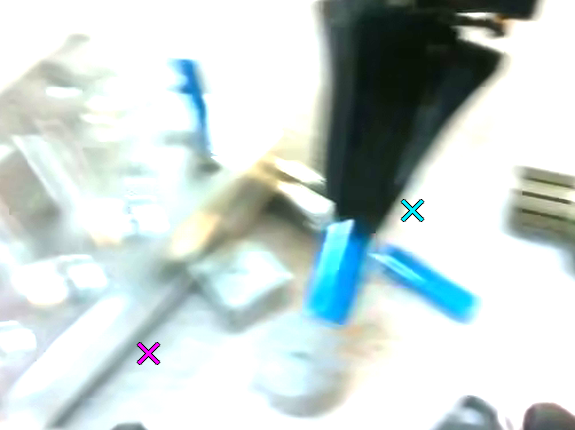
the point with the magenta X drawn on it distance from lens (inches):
16.1
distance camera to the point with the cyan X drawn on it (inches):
17.8
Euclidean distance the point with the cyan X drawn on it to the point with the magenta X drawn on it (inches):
7.4
